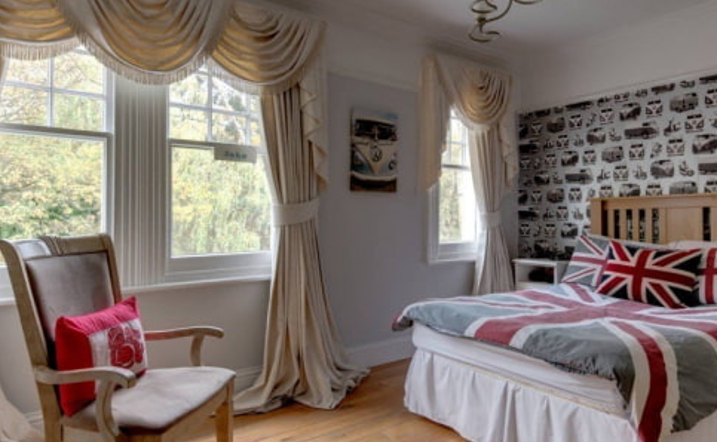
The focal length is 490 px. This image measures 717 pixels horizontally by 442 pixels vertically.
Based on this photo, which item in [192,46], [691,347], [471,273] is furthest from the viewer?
[471,273]

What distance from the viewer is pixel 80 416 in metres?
1.85

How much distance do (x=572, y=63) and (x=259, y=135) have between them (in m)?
2.71

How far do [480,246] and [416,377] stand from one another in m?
1.69

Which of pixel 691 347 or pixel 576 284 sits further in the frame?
pixel 576 284

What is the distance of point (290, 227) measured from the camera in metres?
3.19

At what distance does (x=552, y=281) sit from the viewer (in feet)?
13.3

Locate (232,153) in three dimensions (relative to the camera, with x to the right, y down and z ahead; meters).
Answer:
(-0.75, -0.42, 3.11)

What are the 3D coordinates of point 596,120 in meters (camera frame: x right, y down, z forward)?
(1.98, -0.83, 3.85)

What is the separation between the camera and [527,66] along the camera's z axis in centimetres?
438

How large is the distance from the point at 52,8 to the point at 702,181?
396cm

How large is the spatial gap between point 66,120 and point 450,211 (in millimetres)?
2731

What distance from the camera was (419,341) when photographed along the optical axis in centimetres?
284

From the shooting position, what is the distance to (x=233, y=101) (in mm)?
3157

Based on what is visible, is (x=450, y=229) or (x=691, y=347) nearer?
(x=691, y=347)

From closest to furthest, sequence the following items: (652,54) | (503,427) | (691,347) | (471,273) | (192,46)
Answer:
(691,347)
(503,427)
(192,46)
(652,54)
(471,273)

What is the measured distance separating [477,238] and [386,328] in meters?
1.18

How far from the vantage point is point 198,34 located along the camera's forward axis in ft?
9.20

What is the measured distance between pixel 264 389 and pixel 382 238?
130 centimetres

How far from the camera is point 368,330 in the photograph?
12.0 ft

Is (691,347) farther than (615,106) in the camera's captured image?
No

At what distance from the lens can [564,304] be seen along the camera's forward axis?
2.74 metres

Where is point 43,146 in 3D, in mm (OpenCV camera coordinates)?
(-1535, -378, 2643)
